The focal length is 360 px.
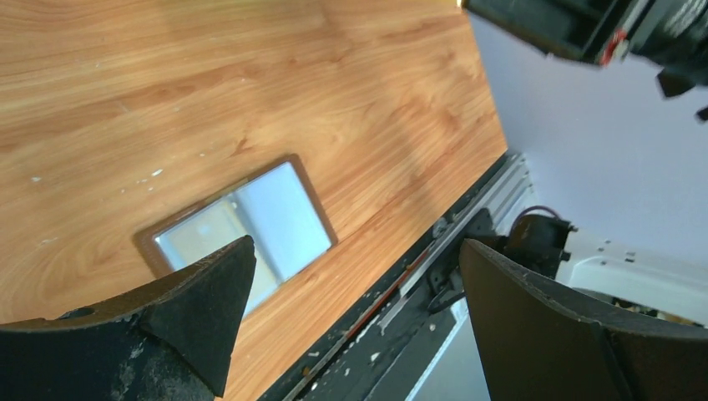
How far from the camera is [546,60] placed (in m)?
0.626

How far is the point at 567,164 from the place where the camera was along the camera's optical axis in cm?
70.3

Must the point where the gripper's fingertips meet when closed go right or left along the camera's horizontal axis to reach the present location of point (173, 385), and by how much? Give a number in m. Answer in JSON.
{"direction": "left", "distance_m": 0.043}

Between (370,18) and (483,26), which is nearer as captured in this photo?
(370,18)

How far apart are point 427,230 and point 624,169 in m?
0.418

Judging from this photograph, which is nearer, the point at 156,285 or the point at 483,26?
the point at 156,285

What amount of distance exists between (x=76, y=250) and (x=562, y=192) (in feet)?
2.585

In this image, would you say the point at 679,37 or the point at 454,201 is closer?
the point at 679,37

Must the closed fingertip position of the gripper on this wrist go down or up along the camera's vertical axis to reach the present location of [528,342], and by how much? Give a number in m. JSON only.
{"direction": "down", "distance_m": 0.018}

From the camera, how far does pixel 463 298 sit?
555mm

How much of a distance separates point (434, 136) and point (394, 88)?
3.92 inches

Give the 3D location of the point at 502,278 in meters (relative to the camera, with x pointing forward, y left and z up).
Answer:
(0.107, -0.042, -0.022)

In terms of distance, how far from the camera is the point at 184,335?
0.296ft

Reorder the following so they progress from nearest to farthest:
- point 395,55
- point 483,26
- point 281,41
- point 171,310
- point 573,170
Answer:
point 171,310
point 281,41
point 395,55
point 483,26
point 573,170

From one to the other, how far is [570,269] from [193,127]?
0.427m

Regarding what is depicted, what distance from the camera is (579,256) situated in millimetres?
417

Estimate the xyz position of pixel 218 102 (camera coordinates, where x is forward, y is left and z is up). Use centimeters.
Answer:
(31.3, 12.4, 8.8)

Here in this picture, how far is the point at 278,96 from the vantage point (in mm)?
354

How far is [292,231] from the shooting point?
33.9 cm

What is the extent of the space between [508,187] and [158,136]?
60.2cm

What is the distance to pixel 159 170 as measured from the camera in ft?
0.908

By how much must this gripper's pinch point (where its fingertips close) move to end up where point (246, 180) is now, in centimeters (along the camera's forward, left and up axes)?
(16.8, 9.9, 3.9)

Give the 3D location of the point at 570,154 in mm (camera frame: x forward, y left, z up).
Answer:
(688, -403, 94)

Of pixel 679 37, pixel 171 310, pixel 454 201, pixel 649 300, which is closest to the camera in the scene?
pixel 171 310

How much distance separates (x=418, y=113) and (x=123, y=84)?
0.358 meters

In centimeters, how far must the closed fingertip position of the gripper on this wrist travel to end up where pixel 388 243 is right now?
30.3

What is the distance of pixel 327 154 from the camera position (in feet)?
1.285
